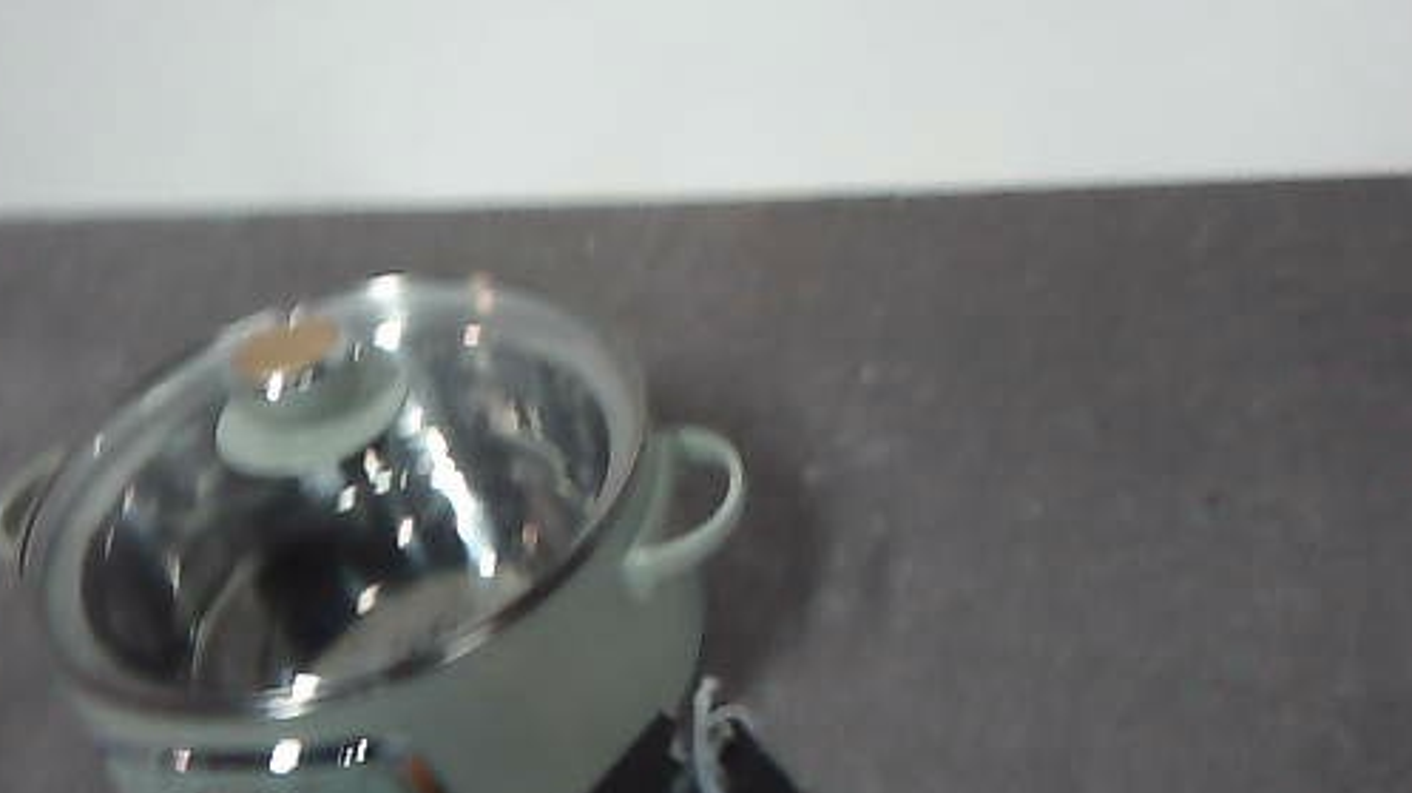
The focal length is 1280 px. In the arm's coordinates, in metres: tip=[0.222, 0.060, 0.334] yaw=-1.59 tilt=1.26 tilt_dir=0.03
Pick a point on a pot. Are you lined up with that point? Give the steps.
Pot: pixel (461, 757)
Going straight down, the gripper lands: below the picture
Error right in the picture ~ -0.112 m
Error up in the picture ~ 0.185 m
Picture right, in the arm's axes = (cos(yaw), sin(yaw)) = (cos(-1.59), sin(-1.59)) = (-0.019, -1.000)
Picture up, in the arm's axes = (-sin(yaw), cos(yaw)) = (1.000, -0.019)
Move = error right * picture right + error up * picture up = -0.112 * (-0.019, -1.000) + 0.185 * (1.000, -0.019) = (0.187, 0.108) m
Target = tip + move = (0.222, 0.060) + (0.187, 0.108) = (0.409, 0.168) m
Length of the move = sqrt(0.187**2 + 0.108**2) = 0.216 m
Lined up (within 0.02 m)? 0.216 >= 0.02, so no
